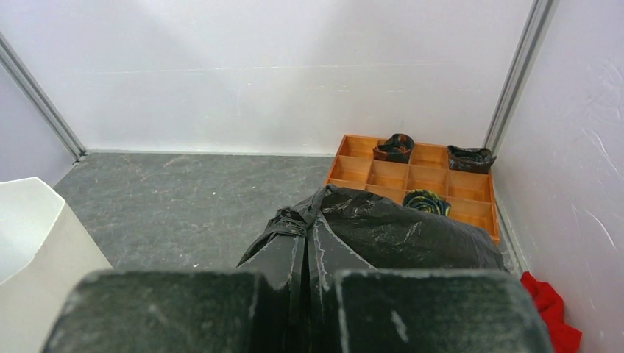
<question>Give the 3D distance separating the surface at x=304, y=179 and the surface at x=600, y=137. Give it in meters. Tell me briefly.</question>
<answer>Around 0.546m, point to point.</answer>
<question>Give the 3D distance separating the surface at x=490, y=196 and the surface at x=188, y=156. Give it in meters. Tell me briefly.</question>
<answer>Around 0.759m, point to point.</answer>
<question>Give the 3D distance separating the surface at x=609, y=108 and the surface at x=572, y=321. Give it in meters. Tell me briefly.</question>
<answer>Around 0.310m, point to point.</answer>
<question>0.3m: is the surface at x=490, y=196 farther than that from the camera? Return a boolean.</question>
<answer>True</answer>
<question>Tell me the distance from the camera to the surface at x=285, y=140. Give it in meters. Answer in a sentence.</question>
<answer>I'd estimate 0.861m.</answer>
